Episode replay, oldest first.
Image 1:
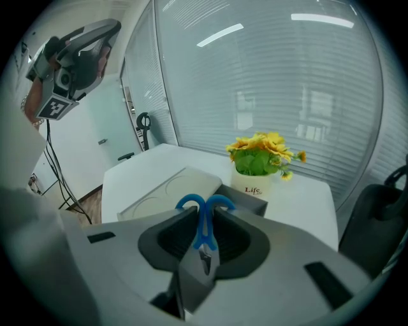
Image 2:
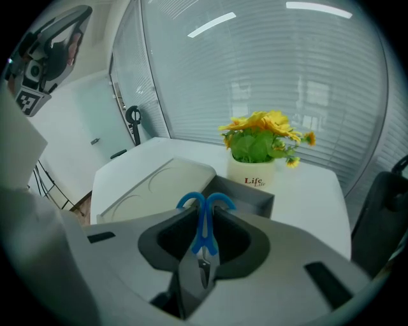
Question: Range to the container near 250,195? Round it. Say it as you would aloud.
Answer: sixteen centimetres

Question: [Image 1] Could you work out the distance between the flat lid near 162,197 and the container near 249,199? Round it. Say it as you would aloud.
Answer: twenty centimetres

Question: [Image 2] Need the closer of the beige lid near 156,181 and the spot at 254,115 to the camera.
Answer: the spot at 254,115

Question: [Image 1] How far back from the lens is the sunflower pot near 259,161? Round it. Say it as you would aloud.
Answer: twenty centimetres

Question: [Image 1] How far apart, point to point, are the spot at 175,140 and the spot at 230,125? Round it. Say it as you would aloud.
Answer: fifty centimetres

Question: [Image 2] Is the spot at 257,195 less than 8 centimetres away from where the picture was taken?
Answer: no

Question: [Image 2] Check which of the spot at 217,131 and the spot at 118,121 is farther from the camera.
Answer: the spot at 118,121

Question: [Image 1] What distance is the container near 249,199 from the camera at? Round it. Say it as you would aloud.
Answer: twenty centimetres

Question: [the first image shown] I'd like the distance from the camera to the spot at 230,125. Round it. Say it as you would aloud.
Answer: forty-two centimetres

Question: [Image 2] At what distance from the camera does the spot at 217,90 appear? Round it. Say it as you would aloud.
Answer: thirty-three centimetres

